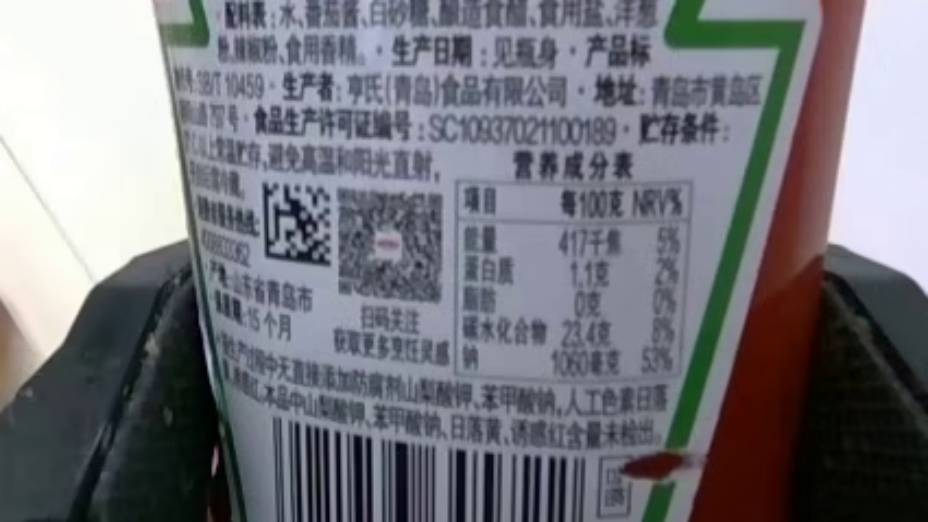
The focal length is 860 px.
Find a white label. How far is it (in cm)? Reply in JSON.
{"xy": [490, 86], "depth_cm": 5.8}
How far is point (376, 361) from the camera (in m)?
0.063
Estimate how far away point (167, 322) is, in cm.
7.4
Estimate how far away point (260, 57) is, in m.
0.063
